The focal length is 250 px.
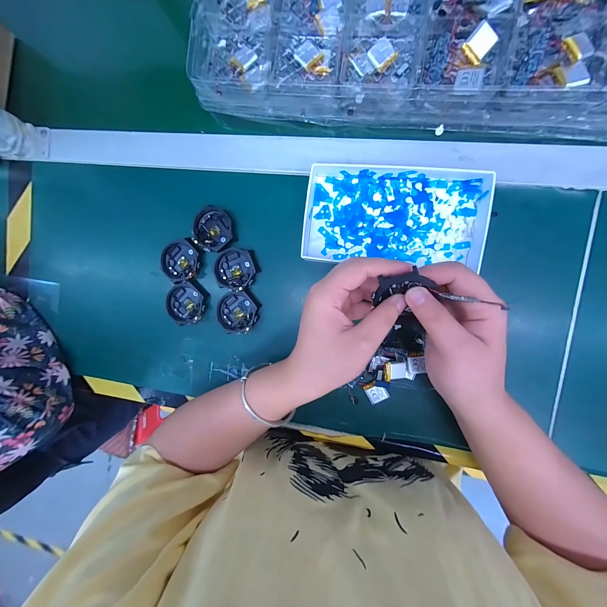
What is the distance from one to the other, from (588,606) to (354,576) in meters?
0.161

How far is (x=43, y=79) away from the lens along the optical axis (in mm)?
360

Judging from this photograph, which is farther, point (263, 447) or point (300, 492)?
point (263, 447)

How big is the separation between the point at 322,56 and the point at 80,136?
0.348 m

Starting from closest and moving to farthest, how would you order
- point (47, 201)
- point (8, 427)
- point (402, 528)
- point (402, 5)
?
point (402, 528) → point (402, 5) → point (8, 427) → point (47, 201)

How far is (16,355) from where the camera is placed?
12.66 inches

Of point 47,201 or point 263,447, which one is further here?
point 47,201

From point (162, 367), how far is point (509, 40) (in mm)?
488

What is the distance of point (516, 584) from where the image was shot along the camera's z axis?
175mm

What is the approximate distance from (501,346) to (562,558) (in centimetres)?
18.3

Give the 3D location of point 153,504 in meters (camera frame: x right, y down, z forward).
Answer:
(-0.122, 0.163, 0.207)

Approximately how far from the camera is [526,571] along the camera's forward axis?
20.1 cm

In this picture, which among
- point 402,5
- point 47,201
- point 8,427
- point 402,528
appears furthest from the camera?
point 47,201

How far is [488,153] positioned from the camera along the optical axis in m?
0.256

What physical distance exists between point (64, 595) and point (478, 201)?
0.438 meters

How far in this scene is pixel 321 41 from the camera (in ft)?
0.813

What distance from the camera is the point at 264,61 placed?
0.254 m

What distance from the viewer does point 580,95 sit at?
0.698 ft

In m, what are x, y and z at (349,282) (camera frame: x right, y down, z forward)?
(0.034, -0.016, 0.191)

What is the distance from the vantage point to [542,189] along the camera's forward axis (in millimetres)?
253

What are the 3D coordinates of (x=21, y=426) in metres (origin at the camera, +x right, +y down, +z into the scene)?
(-0.329, 0.143, 0.297)

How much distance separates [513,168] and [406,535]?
343 millimetres
